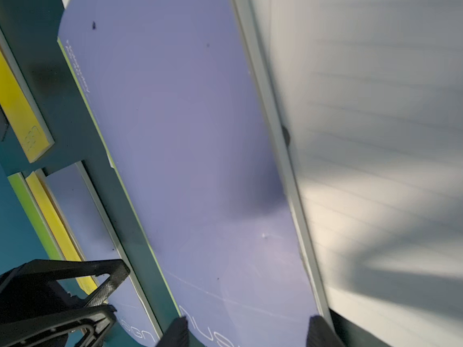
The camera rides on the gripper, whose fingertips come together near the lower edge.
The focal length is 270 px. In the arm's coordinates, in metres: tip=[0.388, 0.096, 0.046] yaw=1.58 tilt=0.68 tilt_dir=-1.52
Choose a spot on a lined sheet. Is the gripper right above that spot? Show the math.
Lined sheet: pixel (462, 164)
Where the gripper would land: (290, 284)
Offset right in the image ≈ 0.041 m
Offset up in the image ≈ 0.064 m
Image right, in the arm's axes = (cos(yaw), sin(yaw)) = (cos(1.58), sin(1.58)) = (-0.009, 1.000)
Image up, in the arm's axes = (-sin(yaw), cos(yaw)) = (-1.000, -0.009)
Move = offset right * image right + offset up * image up = 0.041 * (-0.009, 1.000) + 0.064 * (-1.000, -0.009) = (-0.064, 0.040) m
Target = tip + move = (0.388, 0.096) + (-0.064, 0.040) = (0.324, 0.136) m
Distance to move = sqrt((-0.064)^2 + 0.040^2) = 0.075 m
Lined up (within 0.02 m)? 0.075 >= 0.02, so no
